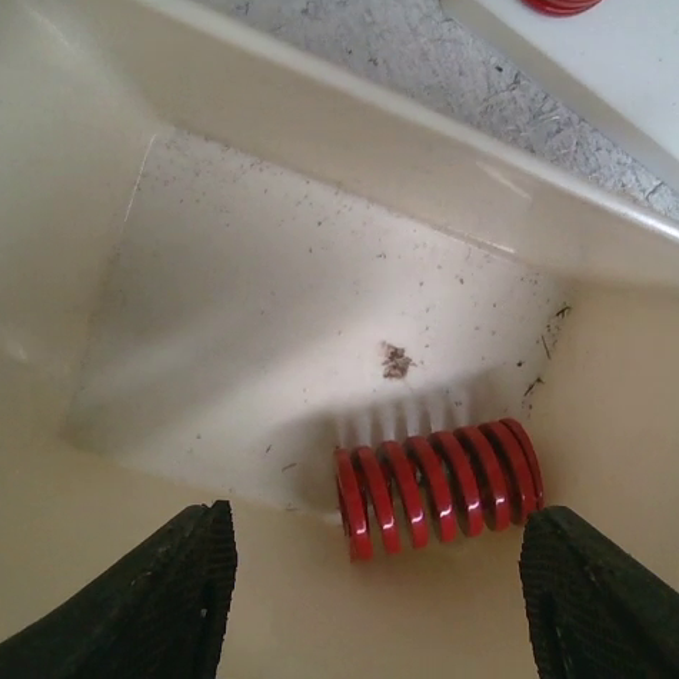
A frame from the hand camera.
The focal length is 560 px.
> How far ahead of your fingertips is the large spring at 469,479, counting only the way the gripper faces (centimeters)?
4.0 cm
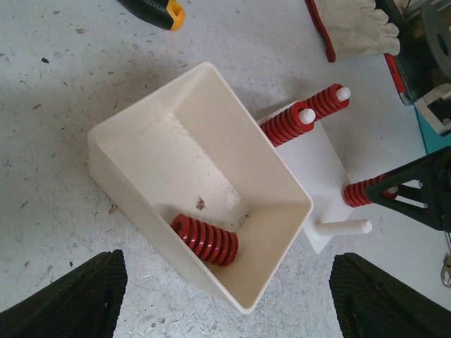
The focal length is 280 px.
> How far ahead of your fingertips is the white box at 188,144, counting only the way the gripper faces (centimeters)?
17.0 cm
